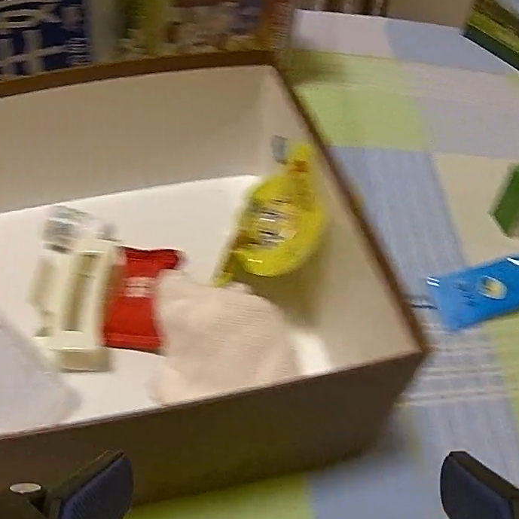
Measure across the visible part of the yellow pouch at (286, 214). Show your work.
True size ≈ 7.7 cm
Edge pixels: (259, 277), (312, 154)
Apparent size = √((312 - 259)² + (277 - 154)²) = 134 px
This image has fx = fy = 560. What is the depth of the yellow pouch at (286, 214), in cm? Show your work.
Distance from the camera = focal length · true size / apparent size = 560 · 7.7 / 134 = 32.2 cm
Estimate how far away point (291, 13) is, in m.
0.445
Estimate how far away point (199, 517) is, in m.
0.286
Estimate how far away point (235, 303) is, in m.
0.299
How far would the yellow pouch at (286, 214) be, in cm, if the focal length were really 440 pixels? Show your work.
Distance from the camera = focal length · true size / apparent size = 440 · 7.7 / 134 = 25.3 cm
